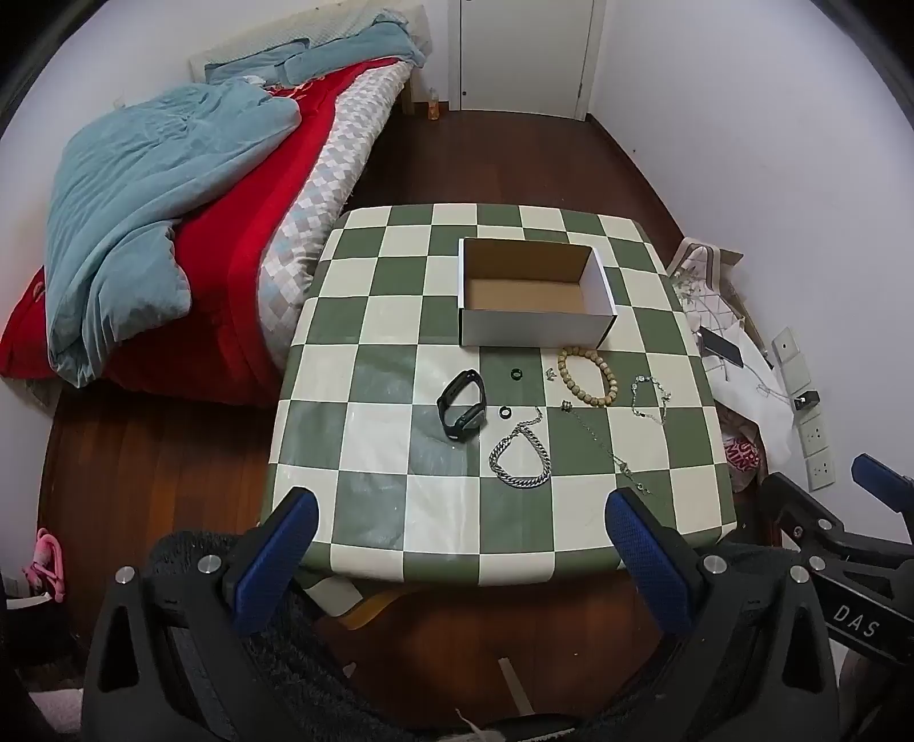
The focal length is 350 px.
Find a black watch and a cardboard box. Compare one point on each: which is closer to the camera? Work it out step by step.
Black watch: at (468, 423), depth ≈ 37.2 cm
Cardboard box: at (521, 294), depth ≈ 45.9 cm
Comparison: 37.2 < 45.9
Answer: black watch
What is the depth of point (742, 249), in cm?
78.2
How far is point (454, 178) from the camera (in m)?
1.34
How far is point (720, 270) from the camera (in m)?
0.78
